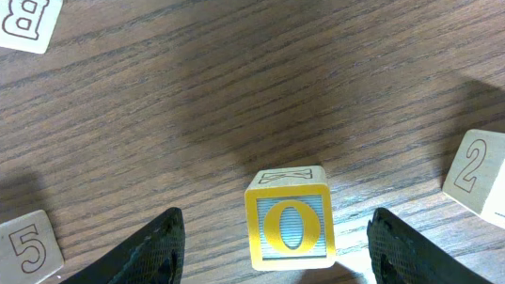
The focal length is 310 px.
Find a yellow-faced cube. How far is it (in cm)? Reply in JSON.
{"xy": [287, 194], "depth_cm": 10.3}
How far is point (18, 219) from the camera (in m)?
0.134
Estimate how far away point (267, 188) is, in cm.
10.4
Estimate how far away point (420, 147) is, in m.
0.128
